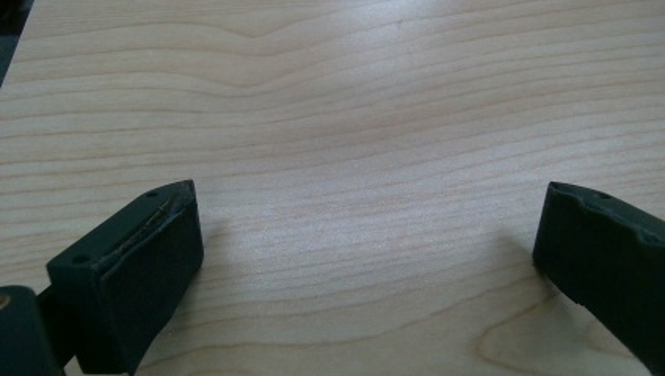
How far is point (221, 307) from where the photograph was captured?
0.091 meters

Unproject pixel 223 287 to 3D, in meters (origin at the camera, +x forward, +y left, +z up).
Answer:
(0.094, 0.030, -0.027)

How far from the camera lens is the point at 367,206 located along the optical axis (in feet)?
0.337

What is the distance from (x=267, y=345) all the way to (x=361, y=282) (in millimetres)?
29

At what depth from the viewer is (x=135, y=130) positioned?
114mm

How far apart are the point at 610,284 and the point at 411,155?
60mm

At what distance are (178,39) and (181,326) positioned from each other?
105 millimetres

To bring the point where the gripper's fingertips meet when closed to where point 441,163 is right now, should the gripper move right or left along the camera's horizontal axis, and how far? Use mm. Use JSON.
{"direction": "right", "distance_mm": 25}

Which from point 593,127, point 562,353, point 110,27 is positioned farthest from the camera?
point 110,27

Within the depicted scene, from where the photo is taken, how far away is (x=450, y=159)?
4.27 inches

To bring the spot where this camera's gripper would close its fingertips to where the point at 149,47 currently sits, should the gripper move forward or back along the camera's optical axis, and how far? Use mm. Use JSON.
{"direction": "forward", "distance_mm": 18}

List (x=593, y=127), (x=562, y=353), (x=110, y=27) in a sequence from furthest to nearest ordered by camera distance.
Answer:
1. (x=110, y=27)
2. (x=593, y=127)
3. (x=562, y=353)

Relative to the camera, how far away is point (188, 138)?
113mm

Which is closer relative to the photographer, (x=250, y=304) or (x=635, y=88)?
(x=250, y=304)

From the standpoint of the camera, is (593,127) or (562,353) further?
(593,127)

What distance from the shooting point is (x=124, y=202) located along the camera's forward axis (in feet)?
0.341

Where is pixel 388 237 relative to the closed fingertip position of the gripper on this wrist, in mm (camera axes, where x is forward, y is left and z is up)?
(-13, -6, -12)

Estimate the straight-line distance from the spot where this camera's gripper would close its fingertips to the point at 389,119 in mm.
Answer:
27

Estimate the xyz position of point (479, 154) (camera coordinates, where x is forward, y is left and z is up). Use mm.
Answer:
(109, -47, 11)

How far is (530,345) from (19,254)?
143 millimetres

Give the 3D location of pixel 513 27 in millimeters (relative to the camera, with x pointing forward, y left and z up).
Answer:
(132, -71, 63)

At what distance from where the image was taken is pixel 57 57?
128mm

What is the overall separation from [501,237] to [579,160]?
3.9 centimetres

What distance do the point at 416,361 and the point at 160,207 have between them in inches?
2.79

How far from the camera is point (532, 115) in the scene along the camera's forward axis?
11.5 cm

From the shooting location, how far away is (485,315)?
89 mm

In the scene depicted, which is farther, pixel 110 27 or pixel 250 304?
pixel 110 27
